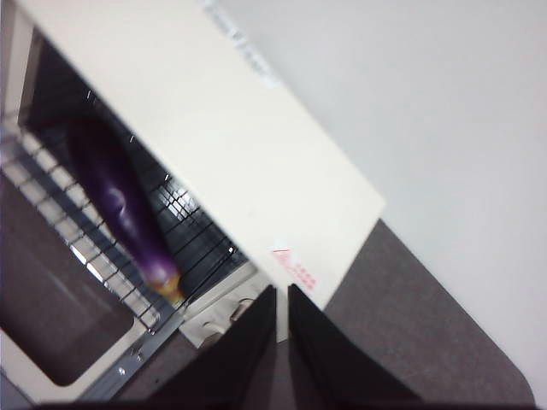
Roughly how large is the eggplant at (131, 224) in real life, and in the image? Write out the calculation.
Physical size: about 19.9 cm
Edges: (78, 118), (169, 301)
Size in pixels = sqrt((169 - 78)^2 + (301 - 118)^2) = 204 px
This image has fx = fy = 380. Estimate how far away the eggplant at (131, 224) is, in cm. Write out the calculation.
Depth = focal length * physical size / size in pixels = 380 * 19.9 / 204 = 37.1 cm
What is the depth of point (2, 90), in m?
0.362
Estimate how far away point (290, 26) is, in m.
0.687
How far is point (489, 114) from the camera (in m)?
0.609
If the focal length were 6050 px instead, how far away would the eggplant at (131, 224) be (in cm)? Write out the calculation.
Depth = focal length * physical size / size in pixels = 6050 * 19.9 / 204 = 590.2 cm
